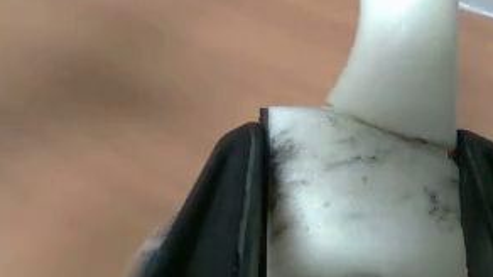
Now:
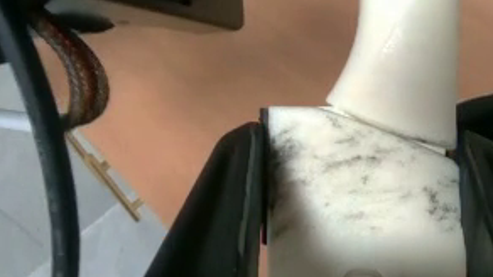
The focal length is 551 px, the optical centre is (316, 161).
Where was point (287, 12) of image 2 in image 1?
[123, 107]
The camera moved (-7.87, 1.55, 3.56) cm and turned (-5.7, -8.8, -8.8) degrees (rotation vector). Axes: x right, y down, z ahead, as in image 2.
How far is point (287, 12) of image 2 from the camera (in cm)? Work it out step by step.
Same point in image 1: (123, 107)
Lens distortion: small
Without the rotation = (123, 107) rotated by (5.7, 8.8, 8.8) degrees = (225, 32)
Parallax in x = 225 - 287 = -62 px
Pixels from centre = 225 - 316 = -91 px
Depth = (focal length * move right - pixels from centre * move ahead) / parallax = (551 * (-7.87) - (-91) * 3.56) / (-62) = (-4336.37 - (-323.96)) / (-62) = -4012.41 / (-62) = 64.7 cm
